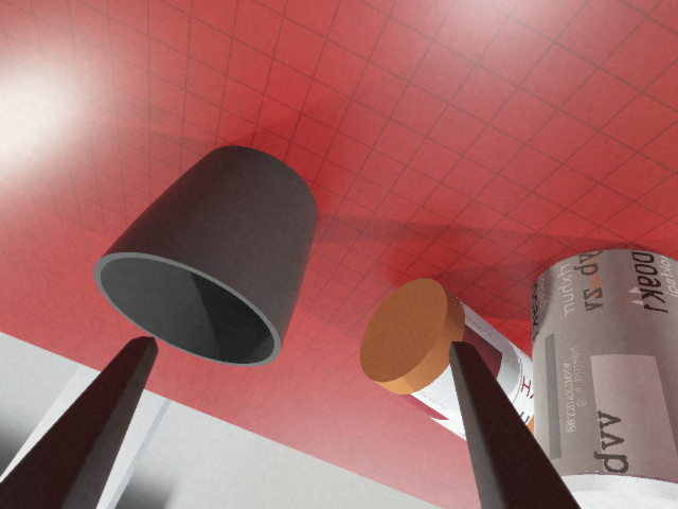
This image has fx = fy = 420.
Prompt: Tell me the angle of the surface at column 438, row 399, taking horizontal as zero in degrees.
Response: about 17°

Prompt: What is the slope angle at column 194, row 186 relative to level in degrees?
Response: about 84°

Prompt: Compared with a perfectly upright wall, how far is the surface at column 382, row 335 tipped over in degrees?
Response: about 0°

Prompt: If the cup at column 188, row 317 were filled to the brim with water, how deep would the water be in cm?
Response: about 8 cm

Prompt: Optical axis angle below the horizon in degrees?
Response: about 38°

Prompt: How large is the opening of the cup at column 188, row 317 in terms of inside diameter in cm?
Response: about 8 cm

